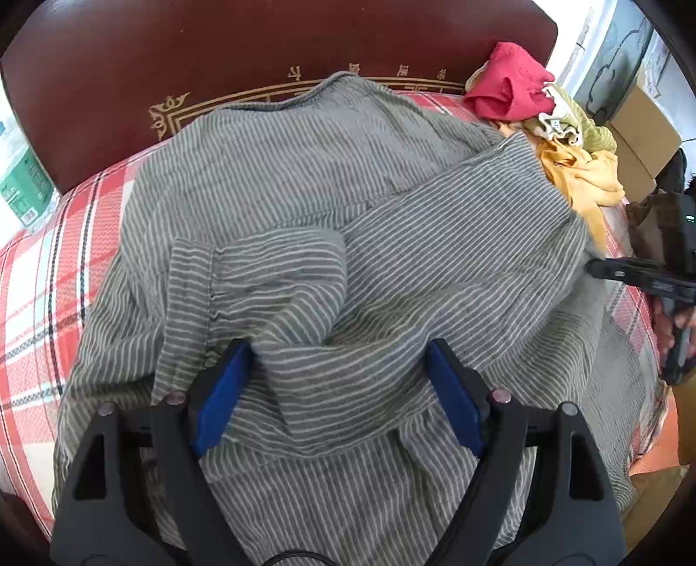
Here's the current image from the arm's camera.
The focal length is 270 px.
(1) Tell which is farther away: the dark wooden headboard near column 218, row 61 or the grey striped shirt near column 331, row 244.
Solution: the dark wooden headboard
(2) how far is point column 160, row 89 from the red knit near column 509, row 87 in real life
[m] Roughly is fine.
Solution: 0.40 m
(3) Now determine: the red knit near column 509, row 87 or point column 192, row 264, which is farther from the camera?
Solution: the red knit near column 509, row 87
